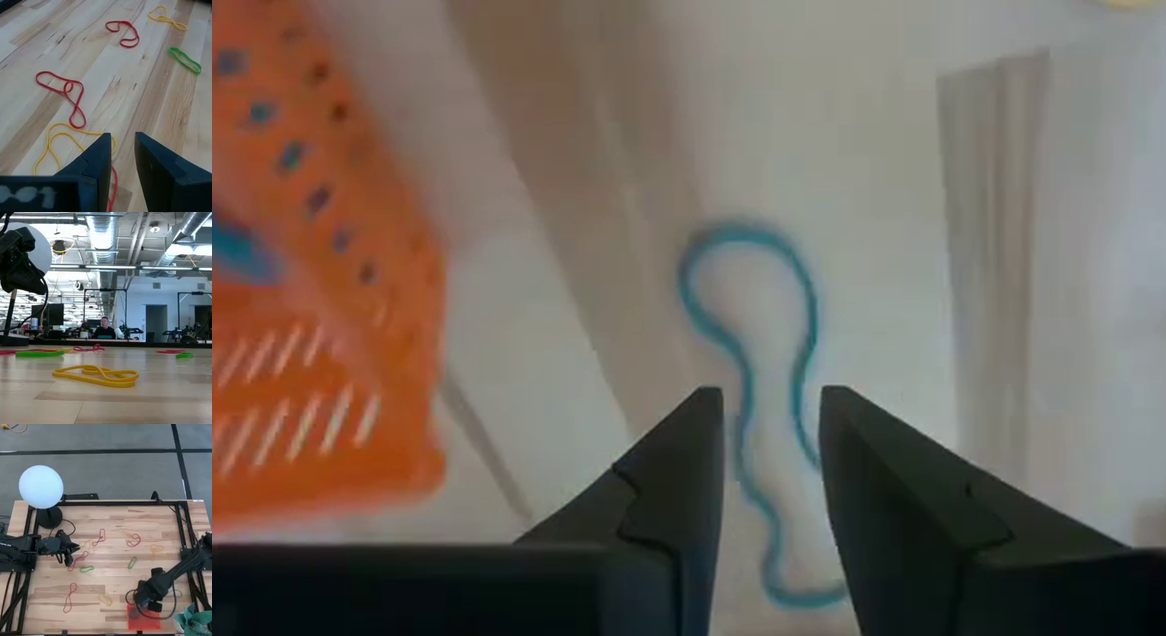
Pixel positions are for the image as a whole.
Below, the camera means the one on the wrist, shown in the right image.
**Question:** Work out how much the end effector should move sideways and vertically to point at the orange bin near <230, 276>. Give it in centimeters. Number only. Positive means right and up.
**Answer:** [-12.0, 0.8]

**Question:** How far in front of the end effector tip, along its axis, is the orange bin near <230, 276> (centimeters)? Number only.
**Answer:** 4.6

